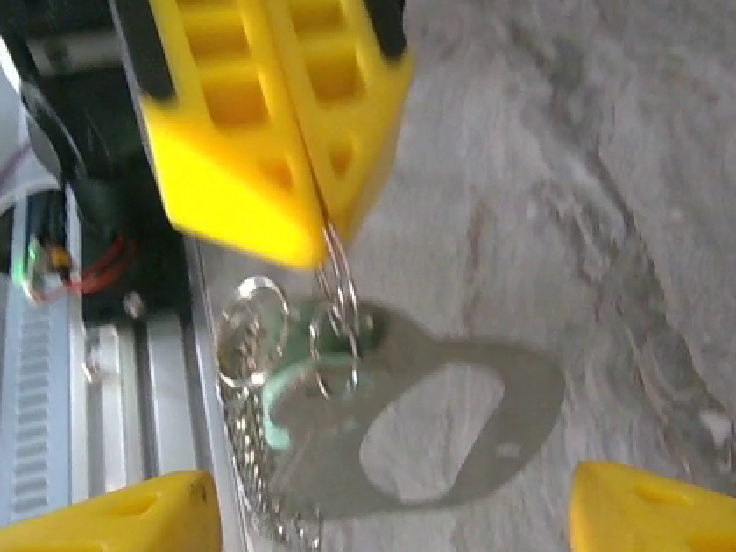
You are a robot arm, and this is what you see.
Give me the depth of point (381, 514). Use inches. 15.3 in
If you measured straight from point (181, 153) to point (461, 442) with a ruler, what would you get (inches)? 13.1 in
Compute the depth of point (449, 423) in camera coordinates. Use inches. 16.7 in
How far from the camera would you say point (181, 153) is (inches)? 4.6 in
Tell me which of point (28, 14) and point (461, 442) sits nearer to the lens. Point (28, 14)
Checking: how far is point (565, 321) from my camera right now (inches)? 18.5 in
